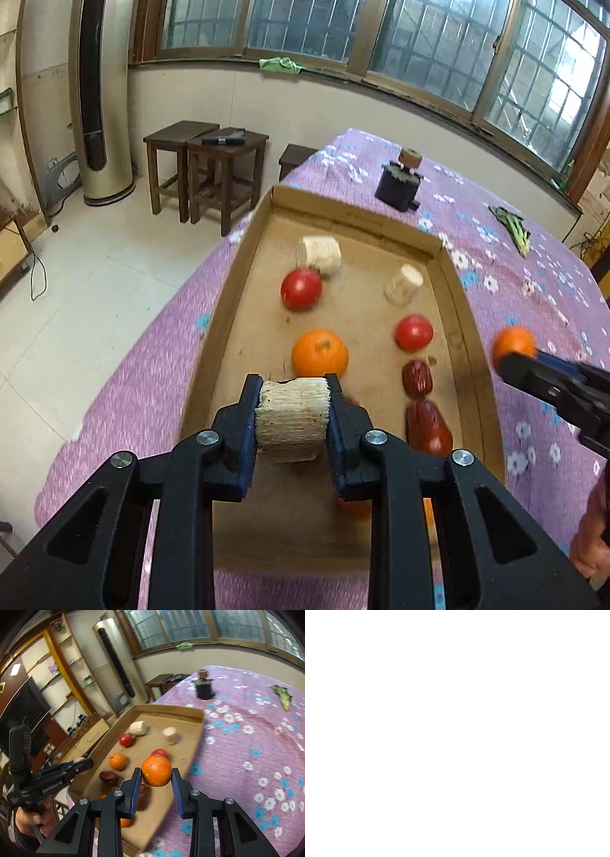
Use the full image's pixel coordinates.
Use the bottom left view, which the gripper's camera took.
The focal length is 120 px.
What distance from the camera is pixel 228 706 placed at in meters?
0.27

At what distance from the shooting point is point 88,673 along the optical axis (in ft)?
4.55

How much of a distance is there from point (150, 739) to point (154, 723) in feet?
0.19

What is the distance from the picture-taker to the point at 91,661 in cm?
133.9

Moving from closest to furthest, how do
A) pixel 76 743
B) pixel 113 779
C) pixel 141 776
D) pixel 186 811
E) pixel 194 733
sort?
pixel 186 811, pixel 141 776, pixel 113 779, pixel 194 733, pixel 76 743

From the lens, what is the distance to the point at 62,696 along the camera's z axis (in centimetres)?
129.5

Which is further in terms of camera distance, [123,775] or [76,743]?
[76,743]

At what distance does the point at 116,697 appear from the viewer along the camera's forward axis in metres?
1.95

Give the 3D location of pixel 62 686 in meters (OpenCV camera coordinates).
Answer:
(-1.434, -0.842, 1.223)

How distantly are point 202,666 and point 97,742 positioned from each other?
5.816 feet

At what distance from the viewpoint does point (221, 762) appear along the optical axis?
186mm

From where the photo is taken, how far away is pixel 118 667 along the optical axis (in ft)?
4.72

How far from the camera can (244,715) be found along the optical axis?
226 mm

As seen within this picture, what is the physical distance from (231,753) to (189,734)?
0.333 ft

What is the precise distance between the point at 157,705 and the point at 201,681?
163 mm

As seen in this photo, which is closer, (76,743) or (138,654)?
(76,743)

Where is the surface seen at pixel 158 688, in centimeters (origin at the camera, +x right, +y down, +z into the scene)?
(3.8, -66.4, 137.0)
